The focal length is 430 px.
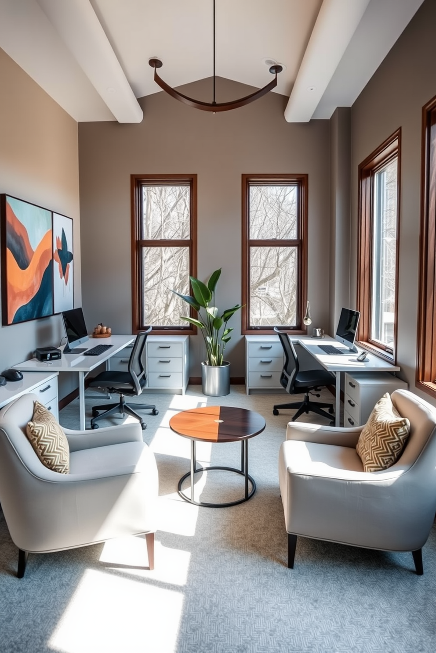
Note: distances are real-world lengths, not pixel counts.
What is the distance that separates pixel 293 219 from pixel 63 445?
13.0ft

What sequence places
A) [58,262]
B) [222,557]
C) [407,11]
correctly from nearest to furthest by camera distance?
[222,557], [407,11], [58,262]

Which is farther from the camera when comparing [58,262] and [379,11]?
[58,262]

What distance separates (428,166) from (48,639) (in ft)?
10.4

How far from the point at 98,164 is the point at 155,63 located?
133 centimetres

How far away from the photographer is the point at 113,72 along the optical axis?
3.68 meters

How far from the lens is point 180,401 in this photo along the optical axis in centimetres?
456

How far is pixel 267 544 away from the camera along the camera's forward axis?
6.93 ft

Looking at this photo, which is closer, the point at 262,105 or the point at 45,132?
the point at 45,132

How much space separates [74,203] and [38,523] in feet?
12.7

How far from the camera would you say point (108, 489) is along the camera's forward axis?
1.83m

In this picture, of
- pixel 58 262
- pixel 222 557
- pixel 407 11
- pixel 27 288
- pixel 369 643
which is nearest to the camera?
pixel 369 643

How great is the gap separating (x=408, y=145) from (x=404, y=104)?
1.10 ft

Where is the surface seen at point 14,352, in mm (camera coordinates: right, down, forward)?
(-1630, 206, 3410)

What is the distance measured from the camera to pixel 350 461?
2150mm

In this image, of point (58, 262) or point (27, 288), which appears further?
point (58, 262)

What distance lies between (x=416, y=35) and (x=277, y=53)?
4.93ft

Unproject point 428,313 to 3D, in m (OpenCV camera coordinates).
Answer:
(1.36, -0.08, 2.75)

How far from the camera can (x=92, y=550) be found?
205 centimetres

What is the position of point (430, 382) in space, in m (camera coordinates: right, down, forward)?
(1.39, 0.36, 2.78)

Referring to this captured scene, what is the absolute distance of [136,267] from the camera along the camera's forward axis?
5125 millimetres

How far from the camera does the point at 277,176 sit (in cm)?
499

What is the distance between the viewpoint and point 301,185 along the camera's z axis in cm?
506
